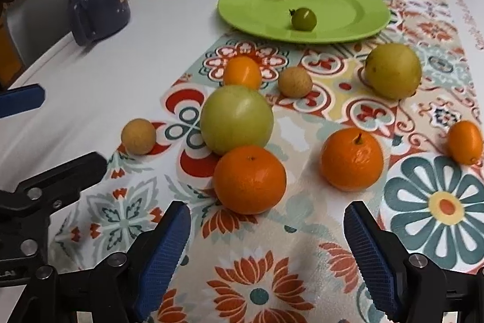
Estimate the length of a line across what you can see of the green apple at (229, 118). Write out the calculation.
Real size ~ 4.7 cm
Endpoints: (199, 125), (271, 110)
Size in the image = sqrt((271 - 199)**2 + (125 - 110)**2) = 74 px
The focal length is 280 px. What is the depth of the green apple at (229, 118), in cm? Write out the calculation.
Depth = focal length * real size / size in the image = 280 * 4.7 / 74 = 17.8 cm
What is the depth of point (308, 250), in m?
0.15
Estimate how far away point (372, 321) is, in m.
0.12
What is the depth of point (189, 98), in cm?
23.1
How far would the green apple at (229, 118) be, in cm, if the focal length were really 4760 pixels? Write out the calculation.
Depth = focal length * real size / size in the image = 4760 * 4.7 / 74 = 302.3 cm
